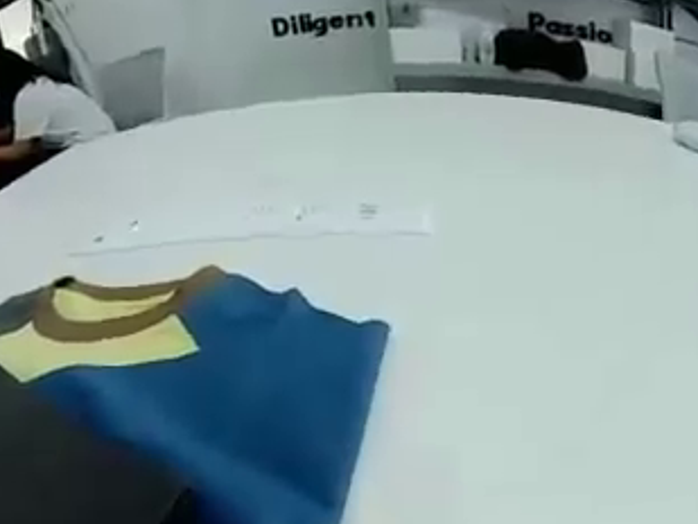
how far away is pixel (x=330, y=193) from the camera in this shot

39.4 cm

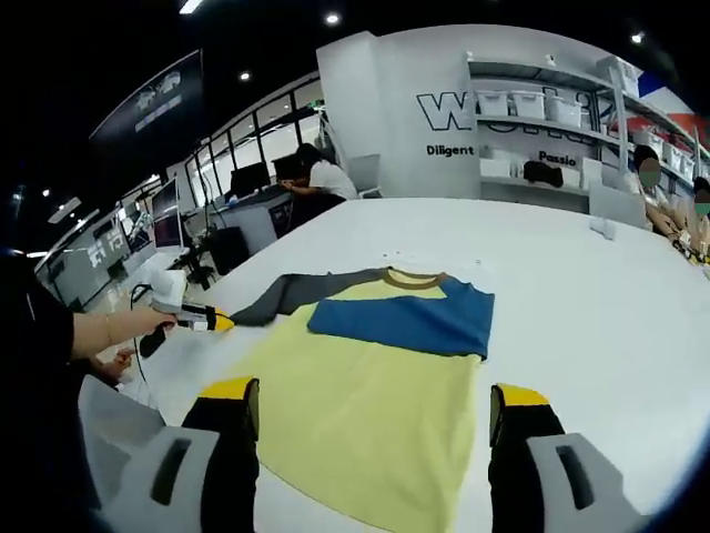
how far away is pixel (x=403, y=258) from the camera in this shot

55.6 cm

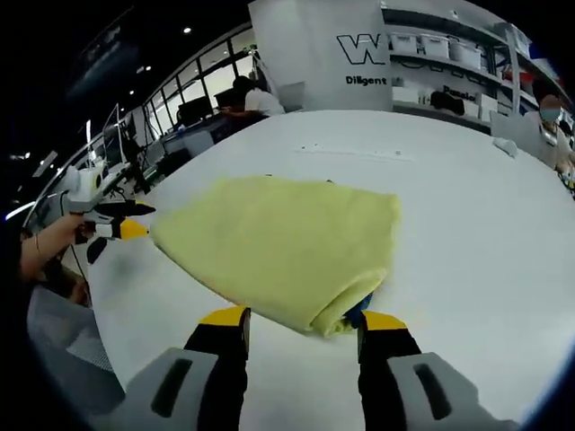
how far away is pixel (x=397, y=158) from the camera in this shot

33.5 cm

